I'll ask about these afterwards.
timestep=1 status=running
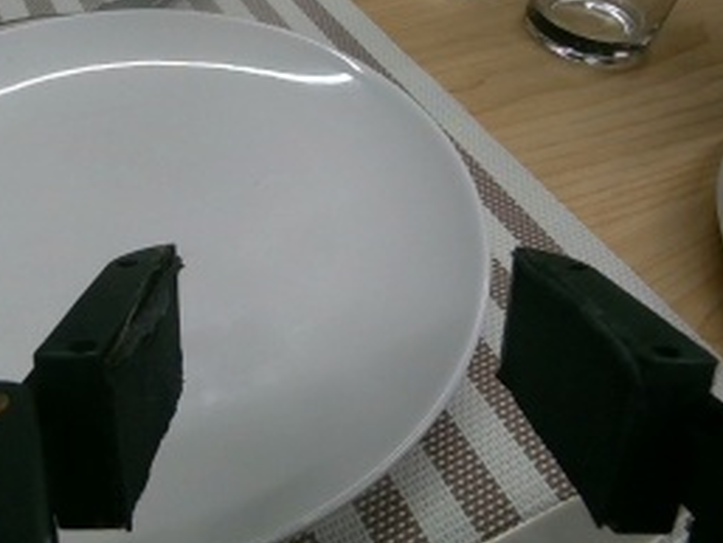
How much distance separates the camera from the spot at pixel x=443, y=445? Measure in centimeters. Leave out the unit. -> 15.7
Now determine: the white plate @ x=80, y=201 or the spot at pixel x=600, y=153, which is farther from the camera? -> spot at pixel x=600, y=153
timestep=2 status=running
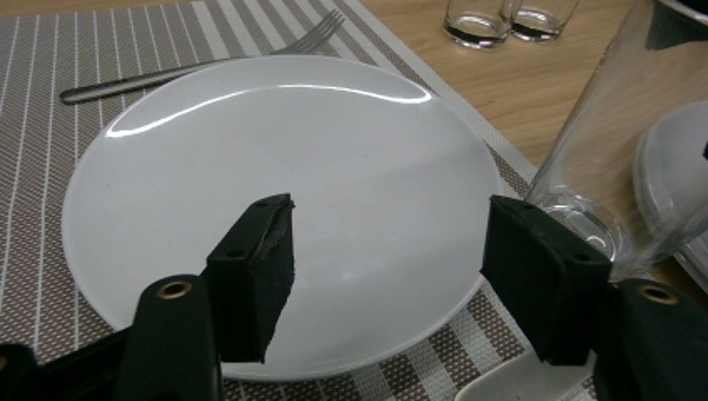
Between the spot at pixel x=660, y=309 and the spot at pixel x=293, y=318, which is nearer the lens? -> spot at pixel x=660, y=309
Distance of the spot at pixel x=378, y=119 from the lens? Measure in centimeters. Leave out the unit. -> 22.3
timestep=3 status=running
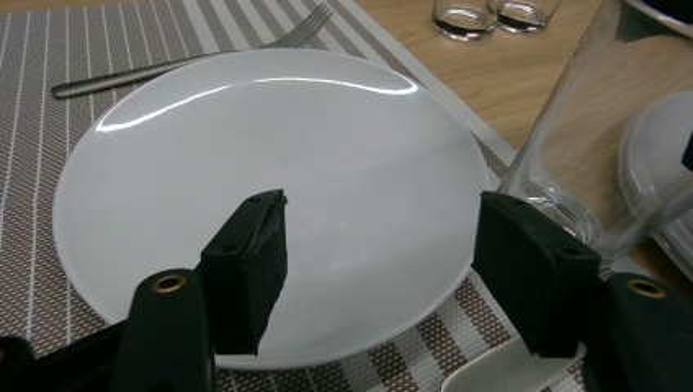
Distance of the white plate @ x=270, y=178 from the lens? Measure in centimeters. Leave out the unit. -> 18.4
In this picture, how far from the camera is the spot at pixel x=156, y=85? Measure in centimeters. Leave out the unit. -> 20.6
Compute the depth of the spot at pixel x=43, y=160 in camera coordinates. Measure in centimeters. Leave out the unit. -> 18.6
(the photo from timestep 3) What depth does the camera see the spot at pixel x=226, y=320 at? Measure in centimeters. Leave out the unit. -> 6.7
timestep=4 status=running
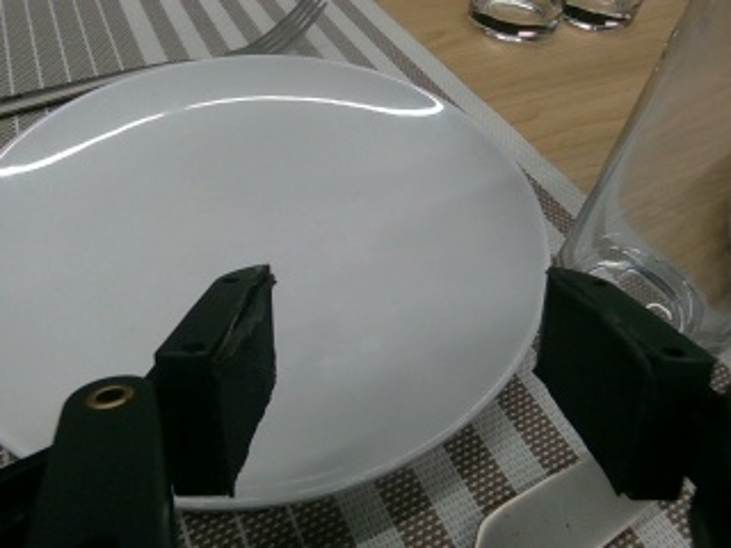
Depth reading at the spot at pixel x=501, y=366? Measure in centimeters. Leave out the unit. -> 14.1
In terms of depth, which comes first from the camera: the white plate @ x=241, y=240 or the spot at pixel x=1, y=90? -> white plate @ x=241, y=240
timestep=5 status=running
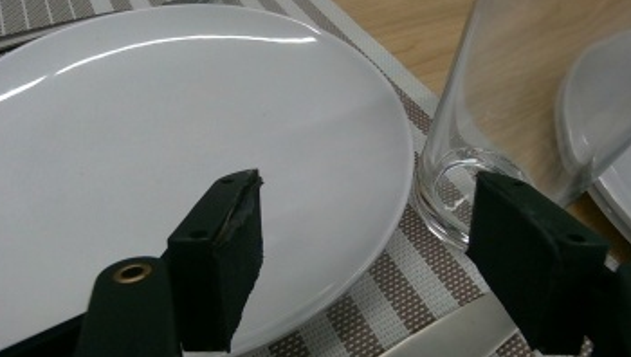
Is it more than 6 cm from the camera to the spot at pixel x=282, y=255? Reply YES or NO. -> YES
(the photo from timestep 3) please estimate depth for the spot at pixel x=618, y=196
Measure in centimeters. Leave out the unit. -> 12.5
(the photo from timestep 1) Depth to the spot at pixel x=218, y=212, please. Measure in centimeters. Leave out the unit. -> 18.6
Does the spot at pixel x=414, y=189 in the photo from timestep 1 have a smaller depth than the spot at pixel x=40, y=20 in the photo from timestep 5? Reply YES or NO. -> YES
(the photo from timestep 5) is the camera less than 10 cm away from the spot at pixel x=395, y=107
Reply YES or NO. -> NO
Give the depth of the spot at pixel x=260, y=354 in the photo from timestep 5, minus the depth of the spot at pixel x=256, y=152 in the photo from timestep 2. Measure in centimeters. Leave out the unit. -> -6.8
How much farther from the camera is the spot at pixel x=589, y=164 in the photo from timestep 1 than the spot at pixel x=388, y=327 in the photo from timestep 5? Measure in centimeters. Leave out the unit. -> 9.8
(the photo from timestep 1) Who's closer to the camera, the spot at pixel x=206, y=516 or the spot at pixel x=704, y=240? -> spot at pixel x=206, y=516
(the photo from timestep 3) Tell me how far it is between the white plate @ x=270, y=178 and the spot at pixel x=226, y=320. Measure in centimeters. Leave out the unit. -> 12.3
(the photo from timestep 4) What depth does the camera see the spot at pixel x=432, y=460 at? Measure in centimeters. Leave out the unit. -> 14.1
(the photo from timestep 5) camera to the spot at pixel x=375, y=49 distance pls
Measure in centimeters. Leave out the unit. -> 24.5
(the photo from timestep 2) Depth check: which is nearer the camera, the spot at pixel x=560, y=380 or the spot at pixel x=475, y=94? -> spot at pixel x=560, y=380
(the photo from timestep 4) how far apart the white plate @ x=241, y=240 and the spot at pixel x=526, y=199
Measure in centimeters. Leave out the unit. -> 10.7
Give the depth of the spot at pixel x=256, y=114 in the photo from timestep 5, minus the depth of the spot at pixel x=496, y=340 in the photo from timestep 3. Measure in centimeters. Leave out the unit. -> 5.1
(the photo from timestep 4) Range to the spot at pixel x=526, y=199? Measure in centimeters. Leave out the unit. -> 18.6
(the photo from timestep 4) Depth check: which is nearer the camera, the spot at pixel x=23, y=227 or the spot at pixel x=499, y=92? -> spot at pixel x=23, y=227
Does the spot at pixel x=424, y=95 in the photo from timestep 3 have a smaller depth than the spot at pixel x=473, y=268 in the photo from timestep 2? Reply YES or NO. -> NO
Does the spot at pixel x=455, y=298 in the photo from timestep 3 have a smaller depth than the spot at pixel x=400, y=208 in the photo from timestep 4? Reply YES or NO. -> YES
